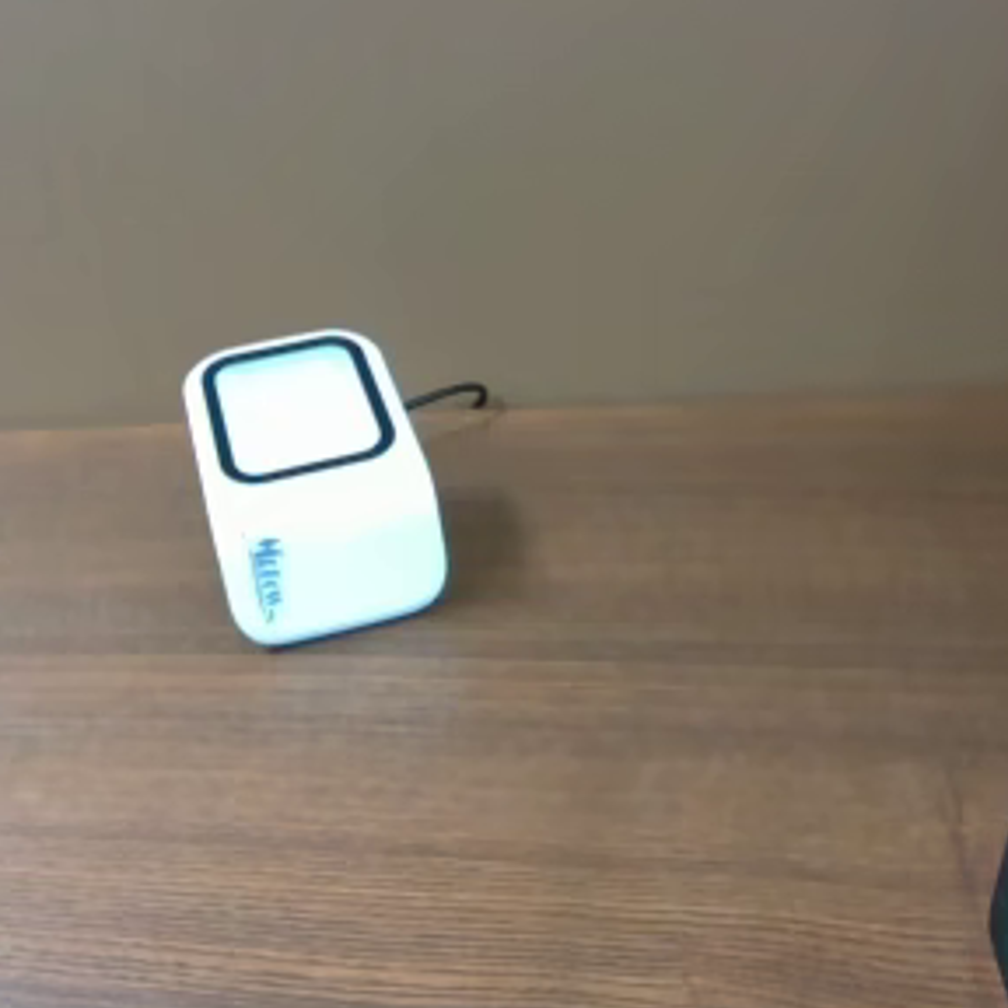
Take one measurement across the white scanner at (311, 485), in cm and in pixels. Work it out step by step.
Physical size: about 8.6 cm
Edges: (209, 506), (425, 462)
Size in the image = sqrt((425 - 209)^2 + (506 - 462)^2) = 220 px
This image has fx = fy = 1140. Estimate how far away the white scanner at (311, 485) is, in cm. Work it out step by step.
Distance from the camera = focal length * physical size / size in the image = 1140 * 8.6 / 220 = 44.6 cm
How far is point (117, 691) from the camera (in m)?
0.442
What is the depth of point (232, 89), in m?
0.584
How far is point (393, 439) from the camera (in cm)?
46.4
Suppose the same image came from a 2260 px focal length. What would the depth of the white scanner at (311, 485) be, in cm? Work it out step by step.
Distance from the camera = focal length * physical size / size in the image = 2260 * 8.6 / 220 = 88.3 cm
